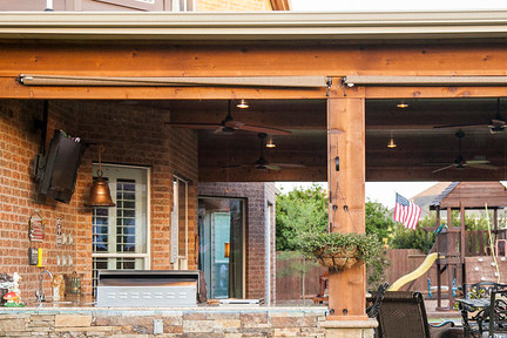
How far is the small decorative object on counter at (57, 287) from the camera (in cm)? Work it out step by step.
Opposite edges: (58, 274), (58, 301)
Actual size ~ 28.0 cm
Apparent size = 301 - 274 = 27 px
Focal length ~ 690 px
Distance = focal length * actual size / apparent size = 690 * 28.0 / 27 = 715.6 cm
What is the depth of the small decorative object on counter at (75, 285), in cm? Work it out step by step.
Opposite edges: (74, 271), (74, 295)
Actual size ~ 26.8 cm
Apparent size = 295 - 271 = 24 px
Distance = focal length * actual size / apparent size = 690 * 26.8 / 24 = 770.5 cm
